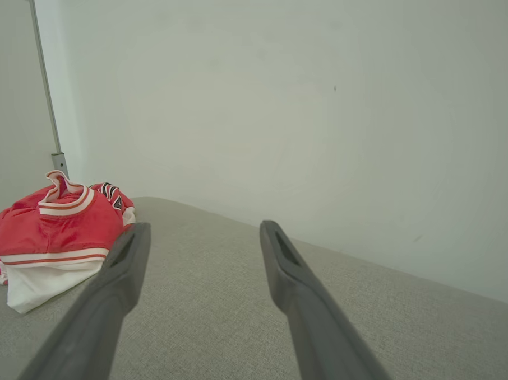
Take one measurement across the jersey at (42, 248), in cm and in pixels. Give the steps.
Physical span ≈ 20.4 cm
Opposite edges: (4, 284), (111, 184)
Apparent span = √((111 - 4)² + (284 - 184)²) = 146 px
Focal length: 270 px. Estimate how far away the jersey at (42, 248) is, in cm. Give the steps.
Distance from the camera = focal length · physical span / apparent span = 270 · 20.4 / 146 = 37.7 cm
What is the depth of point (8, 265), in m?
0.333
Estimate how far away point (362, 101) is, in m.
0.479
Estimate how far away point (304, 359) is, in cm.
6.9
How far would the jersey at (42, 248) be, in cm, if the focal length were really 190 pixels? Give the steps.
Distance from the camera = focal length · physical span / apparent span = 190 · 20.4 / 146 = 26.5 cm
